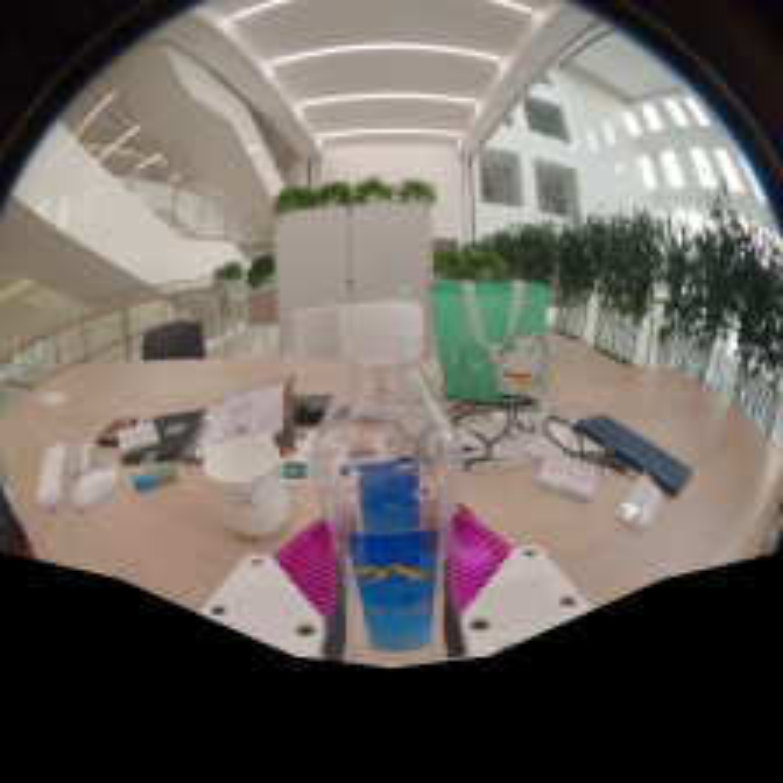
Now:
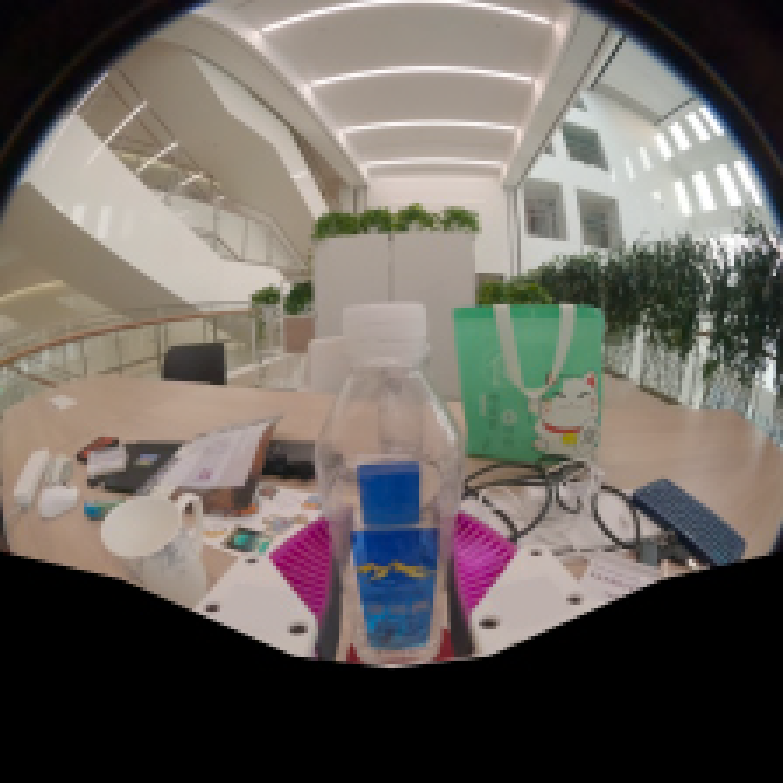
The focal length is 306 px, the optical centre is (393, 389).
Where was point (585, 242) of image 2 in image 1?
[540, 210]
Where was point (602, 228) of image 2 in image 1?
[560, 197]
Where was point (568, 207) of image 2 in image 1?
[524, 176]
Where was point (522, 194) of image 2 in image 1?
[478, 162]
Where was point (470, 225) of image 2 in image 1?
[427, 196]
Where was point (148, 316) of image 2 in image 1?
[113, 303]
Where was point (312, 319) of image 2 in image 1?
[274, 291]
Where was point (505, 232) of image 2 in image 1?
[459, 199]
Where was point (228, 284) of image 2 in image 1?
[188, 263]
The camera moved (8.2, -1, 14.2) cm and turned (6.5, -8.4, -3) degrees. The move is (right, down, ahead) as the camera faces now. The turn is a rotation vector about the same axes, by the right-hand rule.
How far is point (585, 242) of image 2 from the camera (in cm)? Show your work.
In image 1: (540, 210)
Lens distortion: too large to triangulate
Depth: about 505.1 cm
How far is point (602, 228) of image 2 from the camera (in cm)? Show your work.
In image 1: (560, 197)
Lens distortion: too large to triangulate
Depth: about 461.8 cm
